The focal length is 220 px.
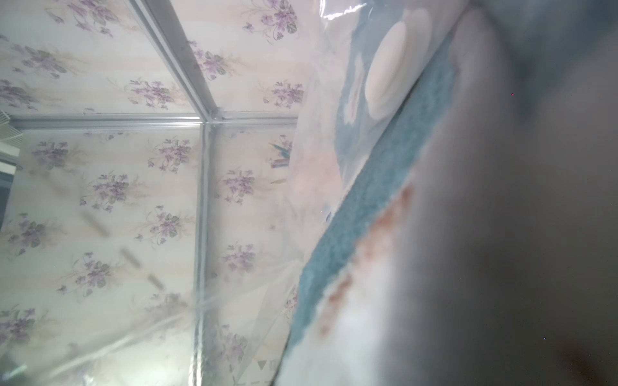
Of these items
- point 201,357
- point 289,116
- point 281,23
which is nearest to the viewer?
point 281,23

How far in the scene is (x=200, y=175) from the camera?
673mm

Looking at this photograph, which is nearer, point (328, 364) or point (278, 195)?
point (328, 364)

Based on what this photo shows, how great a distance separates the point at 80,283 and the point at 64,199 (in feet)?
0.784

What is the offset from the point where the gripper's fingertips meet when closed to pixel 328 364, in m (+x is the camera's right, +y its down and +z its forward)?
(0.005, -0.004, -0.032)

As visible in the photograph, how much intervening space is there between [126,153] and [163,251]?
326 mm

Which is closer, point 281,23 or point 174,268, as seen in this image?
point 281,23

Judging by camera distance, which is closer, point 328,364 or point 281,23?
point 328,364

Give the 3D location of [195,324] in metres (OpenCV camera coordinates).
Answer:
(-0.309, 0.334, 0.583)

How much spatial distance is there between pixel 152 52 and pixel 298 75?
1.145 feet

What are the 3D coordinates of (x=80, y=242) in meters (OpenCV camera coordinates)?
(-0.659, 0.134, 0.619)

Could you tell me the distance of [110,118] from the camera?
27.02 inches

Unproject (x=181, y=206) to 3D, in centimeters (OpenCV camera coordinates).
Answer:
(-39.8, 4.3, 66.8)

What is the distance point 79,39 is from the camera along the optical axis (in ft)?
1.530

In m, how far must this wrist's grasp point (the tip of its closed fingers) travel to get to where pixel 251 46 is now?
0.573

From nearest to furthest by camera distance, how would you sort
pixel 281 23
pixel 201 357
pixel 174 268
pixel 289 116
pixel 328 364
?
pixel 328 364 → pixel 281 23 → pixel 201 357 → pixel 174 268 → pixel 289 116

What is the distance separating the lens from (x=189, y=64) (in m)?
0.536

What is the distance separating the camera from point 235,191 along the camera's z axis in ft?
2.271

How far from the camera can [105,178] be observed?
2.188 feet

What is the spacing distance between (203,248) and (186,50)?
0.478 meters

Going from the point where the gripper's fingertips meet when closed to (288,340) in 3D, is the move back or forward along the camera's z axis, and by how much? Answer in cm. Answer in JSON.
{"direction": "back", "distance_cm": 2.5}

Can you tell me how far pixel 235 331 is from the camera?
0.601 m

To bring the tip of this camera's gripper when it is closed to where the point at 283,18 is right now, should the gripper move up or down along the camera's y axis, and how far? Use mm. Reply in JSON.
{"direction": "up", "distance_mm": 390}

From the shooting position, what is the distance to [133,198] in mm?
662

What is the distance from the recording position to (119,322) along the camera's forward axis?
58.3 centimetres

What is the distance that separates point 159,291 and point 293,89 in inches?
26.20

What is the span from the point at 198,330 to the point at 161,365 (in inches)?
5.02
